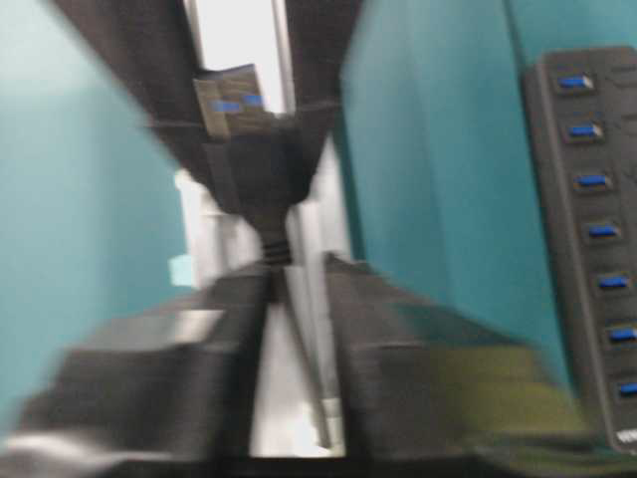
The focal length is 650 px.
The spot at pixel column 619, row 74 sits 10.6 inches from the camera.
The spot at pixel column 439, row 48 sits 11.3 inches from the camera.
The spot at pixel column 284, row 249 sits 6.2 inches from the camera.
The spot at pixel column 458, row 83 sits 11.2 inches from the camera.
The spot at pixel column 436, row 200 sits 10.9 inches from the camera.
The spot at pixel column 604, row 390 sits 9.9 inches from the camera.
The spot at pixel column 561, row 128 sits 10.5 inches from the camera.
